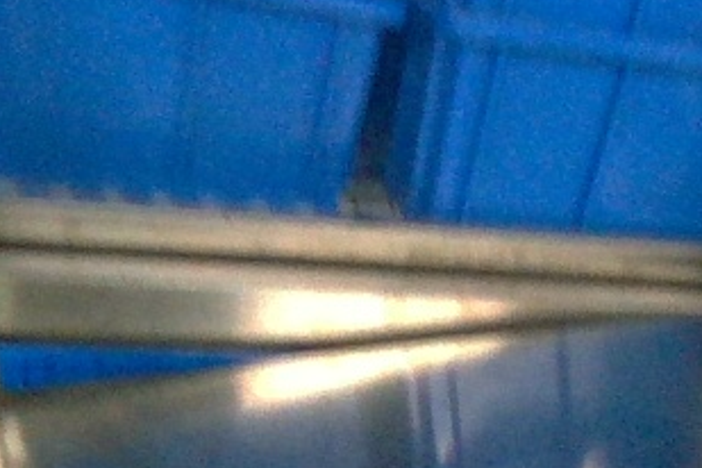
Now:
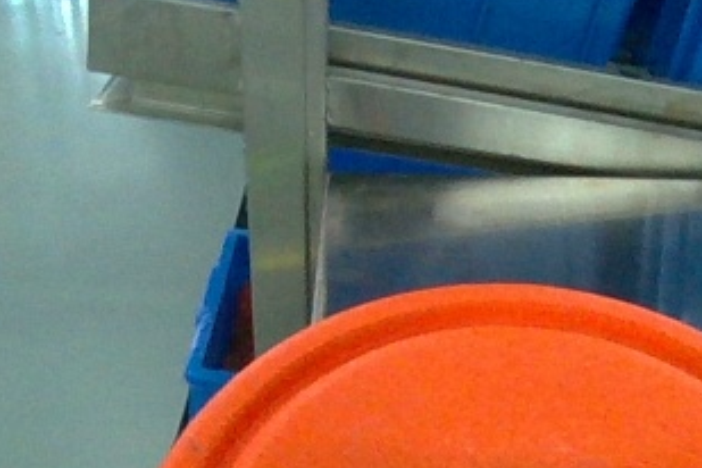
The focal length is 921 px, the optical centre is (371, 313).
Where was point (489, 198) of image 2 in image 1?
[203, 403]
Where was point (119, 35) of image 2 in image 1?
out of view
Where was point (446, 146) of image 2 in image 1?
[145, 335]
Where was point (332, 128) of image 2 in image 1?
out of view
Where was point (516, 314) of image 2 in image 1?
moved
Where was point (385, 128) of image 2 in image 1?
[61, 323]
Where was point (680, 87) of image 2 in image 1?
[422, 229]
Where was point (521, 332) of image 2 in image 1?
moved
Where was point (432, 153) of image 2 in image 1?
[131, 343]
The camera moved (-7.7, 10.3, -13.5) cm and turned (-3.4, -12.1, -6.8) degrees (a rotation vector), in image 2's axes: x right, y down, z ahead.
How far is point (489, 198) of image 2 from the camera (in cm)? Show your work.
In image 1: (203, 403)
Lens distortion: small
Corrected for the turn = (203, 403) rotated by (3.4, 12.1, 6.8) degrees = (393, 338)
Disparity in y = 338 - 198 = 140 px
Pixels from centre = 338 - 313 = 25 px
Depth = (focal length × move down - pixels from centre × move ahead) / disparity = (921 × 10.3 - 25 × (-13.5)) / 140 = (9486.3 - (-337.5)) / 140 = 9823.8 / 140 = 70.2 cm
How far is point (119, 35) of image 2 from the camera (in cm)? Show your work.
In image 1: out of view, so can't triangulate
Depth ≈ 71.0 cm
